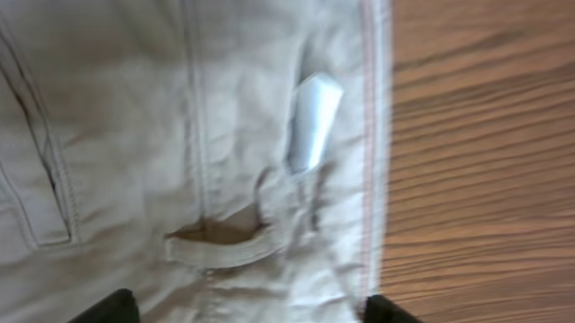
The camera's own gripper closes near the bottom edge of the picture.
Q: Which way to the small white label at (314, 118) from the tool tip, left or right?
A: right
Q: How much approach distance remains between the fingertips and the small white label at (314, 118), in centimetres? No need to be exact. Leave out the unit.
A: 11
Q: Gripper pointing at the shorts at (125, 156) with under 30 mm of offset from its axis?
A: no
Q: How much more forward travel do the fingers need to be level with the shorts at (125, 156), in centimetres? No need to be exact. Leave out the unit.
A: 9
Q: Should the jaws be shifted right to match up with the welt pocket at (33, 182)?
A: no
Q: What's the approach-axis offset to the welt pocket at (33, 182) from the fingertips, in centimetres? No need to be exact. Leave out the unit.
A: 8
